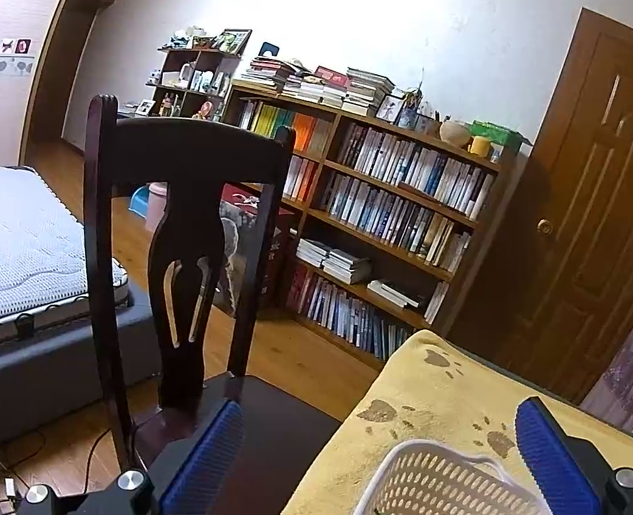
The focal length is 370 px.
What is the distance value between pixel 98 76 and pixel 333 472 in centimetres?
495.1

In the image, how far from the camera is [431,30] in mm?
1644

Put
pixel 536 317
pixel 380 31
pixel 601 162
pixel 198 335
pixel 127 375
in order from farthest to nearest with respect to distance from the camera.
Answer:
pixel 380 31
pixel 536 317
pixel 601 162
pixel 127 375
pixel 198 335

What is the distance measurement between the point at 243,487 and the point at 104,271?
0.413 metres

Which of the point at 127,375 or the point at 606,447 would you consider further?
the point at 127,375

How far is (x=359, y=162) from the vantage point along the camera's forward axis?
69.70 inches

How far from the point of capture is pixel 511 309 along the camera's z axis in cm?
159.8

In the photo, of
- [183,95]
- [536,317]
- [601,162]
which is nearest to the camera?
[601,162]

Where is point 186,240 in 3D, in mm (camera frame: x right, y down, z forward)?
(-218, -32, 602)

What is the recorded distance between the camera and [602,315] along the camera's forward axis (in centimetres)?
134.5

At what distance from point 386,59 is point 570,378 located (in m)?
1.900

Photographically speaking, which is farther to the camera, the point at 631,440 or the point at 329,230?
the point at 329,230

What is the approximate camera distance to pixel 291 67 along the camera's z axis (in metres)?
1.859

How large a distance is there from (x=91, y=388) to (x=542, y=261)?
1.888 m

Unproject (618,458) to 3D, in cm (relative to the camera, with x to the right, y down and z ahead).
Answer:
(45.0, 29.7, 36.5)

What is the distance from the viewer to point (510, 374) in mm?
538

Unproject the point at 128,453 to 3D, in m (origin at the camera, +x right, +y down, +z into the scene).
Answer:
(-0.359, 0.336, 0.551)

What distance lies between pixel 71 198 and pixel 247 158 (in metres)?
2.795

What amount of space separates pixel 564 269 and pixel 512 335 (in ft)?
1.377

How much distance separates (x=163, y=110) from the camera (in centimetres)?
271.2

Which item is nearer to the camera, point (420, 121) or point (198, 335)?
point (198, 335)

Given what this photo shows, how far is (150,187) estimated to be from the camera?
2568 millimetres

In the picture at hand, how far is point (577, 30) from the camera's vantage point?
122.8cm
